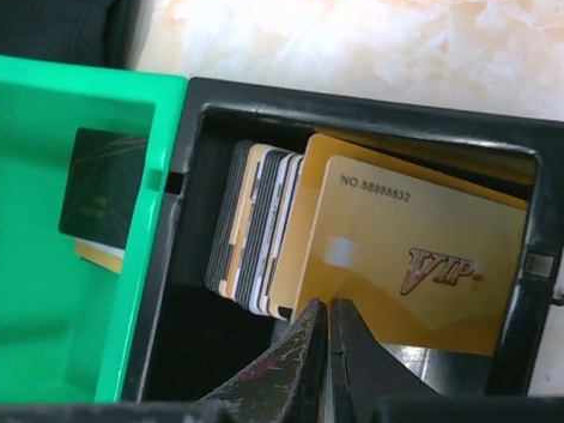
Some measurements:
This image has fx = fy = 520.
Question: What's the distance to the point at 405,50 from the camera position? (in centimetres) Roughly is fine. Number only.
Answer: 22

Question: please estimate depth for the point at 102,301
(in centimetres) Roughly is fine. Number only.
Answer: 28

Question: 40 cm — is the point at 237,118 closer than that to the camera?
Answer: yes

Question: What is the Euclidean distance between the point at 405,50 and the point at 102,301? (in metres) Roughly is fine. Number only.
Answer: 0.20

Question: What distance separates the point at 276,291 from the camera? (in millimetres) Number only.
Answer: 164

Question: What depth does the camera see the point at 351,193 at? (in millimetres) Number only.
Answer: 155

